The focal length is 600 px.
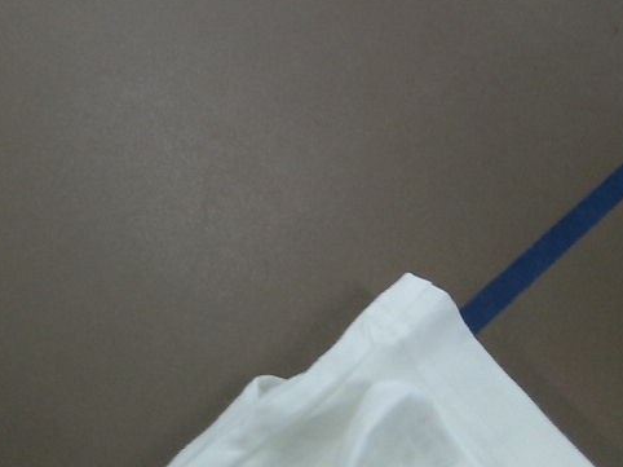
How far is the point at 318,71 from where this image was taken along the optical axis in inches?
10.47

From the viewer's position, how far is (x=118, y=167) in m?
0.237

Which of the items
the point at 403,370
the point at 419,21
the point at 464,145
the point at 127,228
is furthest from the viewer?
the point at 419,21

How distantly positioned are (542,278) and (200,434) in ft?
0.437

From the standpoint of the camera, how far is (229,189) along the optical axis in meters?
0.235

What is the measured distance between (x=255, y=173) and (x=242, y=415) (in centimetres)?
9.7

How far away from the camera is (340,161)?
244 millimetres

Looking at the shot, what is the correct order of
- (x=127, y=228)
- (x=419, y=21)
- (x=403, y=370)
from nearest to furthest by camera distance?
1. (x=403, y=370)
2. (x=127, y=228)
3. (x=419, y=21)

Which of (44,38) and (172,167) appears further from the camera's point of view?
(44,38)

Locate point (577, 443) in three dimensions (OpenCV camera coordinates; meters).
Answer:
(0.085, 0.067, 0.198)

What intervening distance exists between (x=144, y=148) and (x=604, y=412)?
0.636 feet

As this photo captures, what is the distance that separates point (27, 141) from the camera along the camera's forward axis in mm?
240

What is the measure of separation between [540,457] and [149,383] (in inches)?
4.99

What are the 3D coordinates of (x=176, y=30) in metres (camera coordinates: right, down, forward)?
(-0.063, -0.095, 0.273)

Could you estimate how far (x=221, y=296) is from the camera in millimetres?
214

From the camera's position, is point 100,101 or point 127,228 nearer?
point 127,228

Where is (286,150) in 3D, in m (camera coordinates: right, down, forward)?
(-0.010, -0.034, 0.245)

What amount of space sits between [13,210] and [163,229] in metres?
0.059

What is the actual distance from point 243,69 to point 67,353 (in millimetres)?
141

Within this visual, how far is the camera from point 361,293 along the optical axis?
218 mm

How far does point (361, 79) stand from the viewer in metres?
0.265

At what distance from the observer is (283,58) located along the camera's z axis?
0.881 feet
